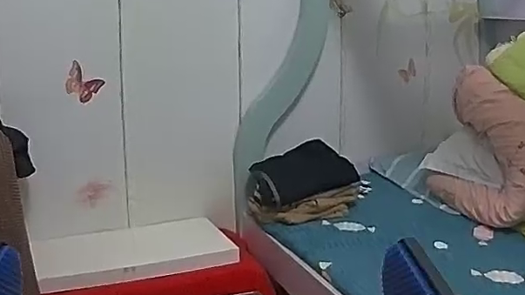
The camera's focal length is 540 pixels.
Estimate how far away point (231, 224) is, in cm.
191.5
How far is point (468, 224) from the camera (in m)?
1.510
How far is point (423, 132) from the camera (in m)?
2.115
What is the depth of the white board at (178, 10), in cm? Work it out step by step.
Physical span ≈ 39.2 cm
Endpoints: (121, 11), (237, 9)
Apparent span = √((237 − 121)² + (11 − 9)²) = 116 px
Distance from the camera = focal length × physical span ÷ apparent span = 540 × 39.2 ÷ 116 = 182.5 cm
